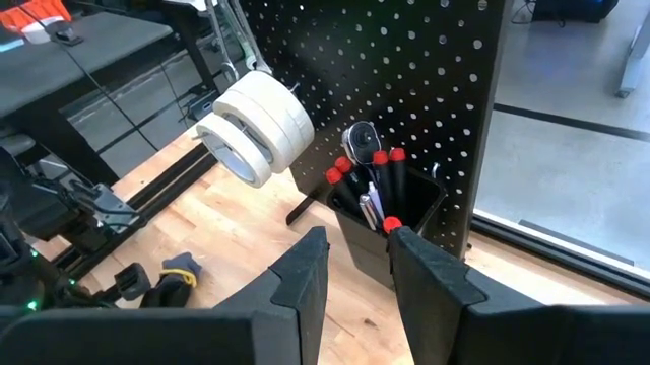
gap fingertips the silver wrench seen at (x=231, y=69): 13 in
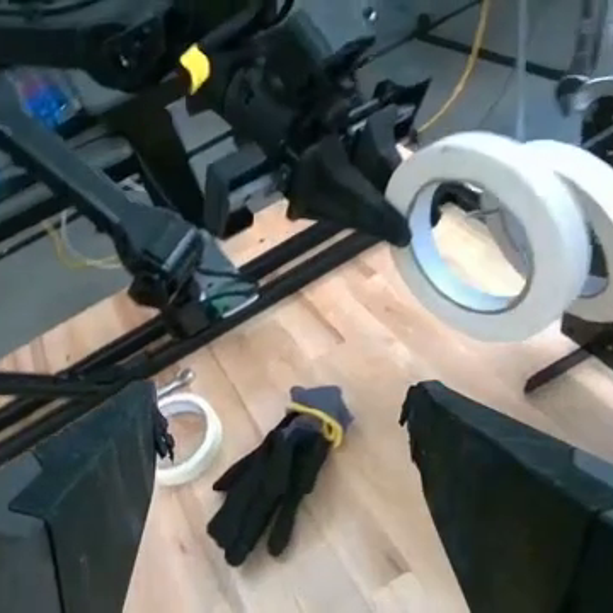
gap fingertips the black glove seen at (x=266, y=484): 15 in
